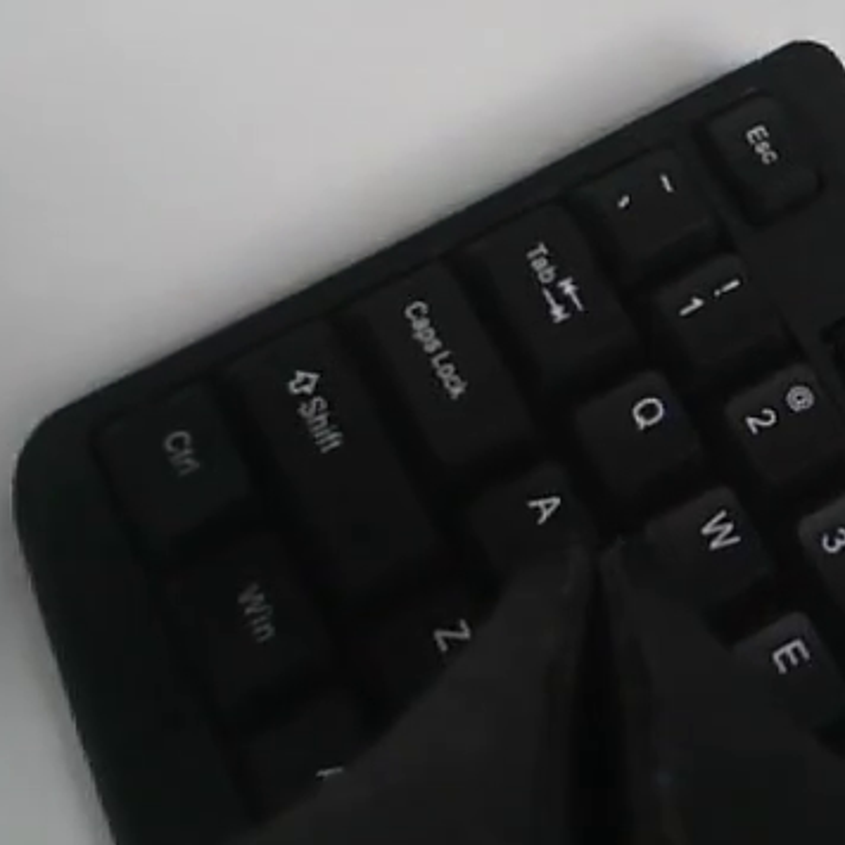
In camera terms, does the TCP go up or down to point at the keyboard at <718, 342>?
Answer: up
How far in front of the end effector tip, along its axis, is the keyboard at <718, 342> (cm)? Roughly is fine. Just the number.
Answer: 5
